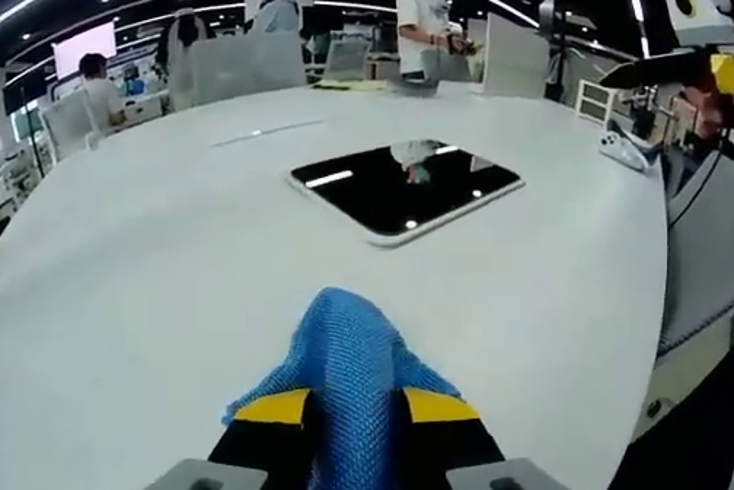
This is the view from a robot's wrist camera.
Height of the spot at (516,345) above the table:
0.0 cm
